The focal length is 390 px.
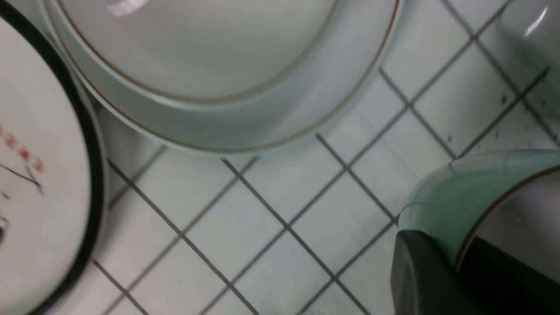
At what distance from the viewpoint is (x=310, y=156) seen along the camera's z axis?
0.751 feet

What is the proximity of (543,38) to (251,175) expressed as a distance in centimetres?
18.2

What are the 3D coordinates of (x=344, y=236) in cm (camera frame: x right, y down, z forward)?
(3.8, 4.4, 23.4)

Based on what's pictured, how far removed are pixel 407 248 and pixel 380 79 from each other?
0.14 metres

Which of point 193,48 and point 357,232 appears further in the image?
point 357,232

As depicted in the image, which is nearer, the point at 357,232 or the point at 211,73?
the point at 211,73

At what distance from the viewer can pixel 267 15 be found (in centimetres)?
21.0

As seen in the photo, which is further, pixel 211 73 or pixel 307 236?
pixel 307 236

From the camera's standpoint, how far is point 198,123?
21.4 centimetres

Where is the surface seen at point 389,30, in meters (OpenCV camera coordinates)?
(0.056, -0.068, 0.205)

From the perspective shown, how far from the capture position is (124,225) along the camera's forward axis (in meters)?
0.23

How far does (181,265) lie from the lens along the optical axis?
235 mm

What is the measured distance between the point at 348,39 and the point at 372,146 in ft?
0.20

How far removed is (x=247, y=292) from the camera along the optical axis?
0.24 meters

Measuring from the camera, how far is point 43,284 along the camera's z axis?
0.743 feet

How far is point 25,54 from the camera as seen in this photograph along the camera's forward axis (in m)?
0.20

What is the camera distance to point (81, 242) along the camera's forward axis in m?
0.22

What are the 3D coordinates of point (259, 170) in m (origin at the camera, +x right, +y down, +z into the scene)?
(-0.012, 0.005, 0.230)

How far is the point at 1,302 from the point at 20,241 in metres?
0.04

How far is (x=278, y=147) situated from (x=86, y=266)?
0.12 metres

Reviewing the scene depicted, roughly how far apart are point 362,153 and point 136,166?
131 millimetres
